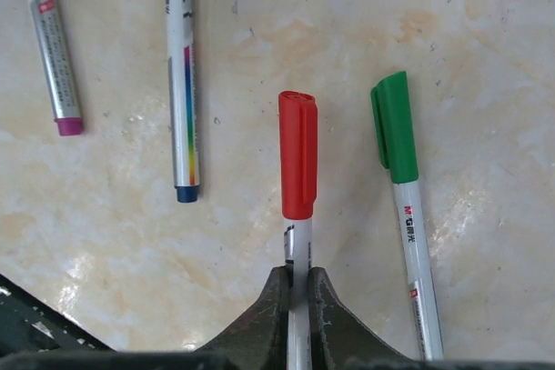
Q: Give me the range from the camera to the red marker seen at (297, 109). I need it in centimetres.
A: It's roughly 12.2 centimetres from the lens.
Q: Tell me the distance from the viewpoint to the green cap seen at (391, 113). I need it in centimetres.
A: 15.0 centimetres.
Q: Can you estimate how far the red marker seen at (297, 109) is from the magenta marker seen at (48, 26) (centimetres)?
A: Just about 12.4 centimetres.
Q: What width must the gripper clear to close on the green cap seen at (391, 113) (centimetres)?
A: It's about 1.4 centimetres across.
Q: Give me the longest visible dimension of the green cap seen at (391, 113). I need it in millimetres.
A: close to 41 millimetres
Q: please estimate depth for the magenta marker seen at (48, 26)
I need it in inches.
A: Close to 6.4 inches.
